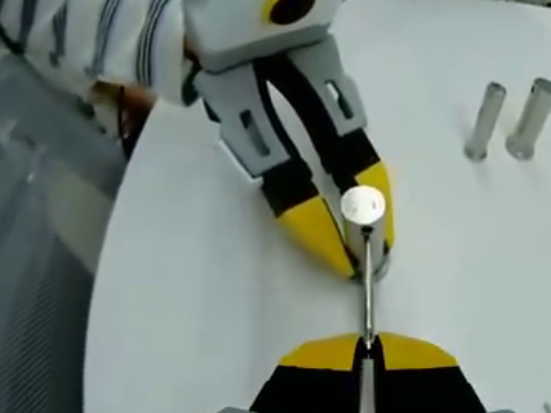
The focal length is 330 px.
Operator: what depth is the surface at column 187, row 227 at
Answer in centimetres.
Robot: Maybe 23.2 centimetres.
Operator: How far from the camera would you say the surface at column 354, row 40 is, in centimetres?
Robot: That's 32.9 centimetres.
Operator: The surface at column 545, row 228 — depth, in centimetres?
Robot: The camera is 16.2 centimetres from the surface at column 545, row 228.
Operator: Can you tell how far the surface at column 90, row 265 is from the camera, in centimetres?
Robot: Close to 26.1 centimetres.
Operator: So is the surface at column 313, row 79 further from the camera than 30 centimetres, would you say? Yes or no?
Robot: No.
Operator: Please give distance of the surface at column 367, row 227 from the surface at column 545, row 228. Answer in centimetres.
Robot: Roughly 14.1 centimetres.
